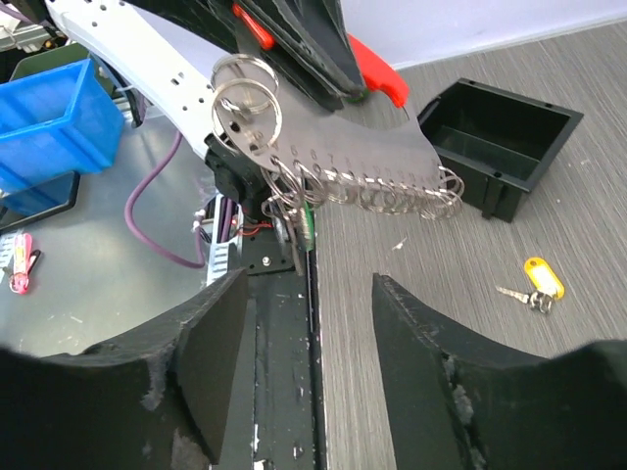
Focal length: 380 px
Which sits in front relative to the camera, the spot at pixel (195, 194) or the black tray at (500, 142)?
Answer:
It looks like the black tray at (500, 142) is nearer.
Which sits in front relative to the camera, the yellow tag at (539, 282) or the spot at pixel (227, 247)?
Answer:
It looks like the yellow tag at (539, 282) is nearer.
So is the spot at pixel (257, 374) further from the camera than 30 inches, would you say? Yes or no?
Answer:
no
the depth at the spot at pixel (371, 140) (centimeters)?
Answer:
18.5 centimeters.
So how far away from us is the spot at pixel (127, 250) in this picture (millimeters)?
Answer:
538 millimeters from the camera.
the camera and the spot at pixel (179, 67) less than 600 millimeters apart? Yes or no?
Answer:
yes
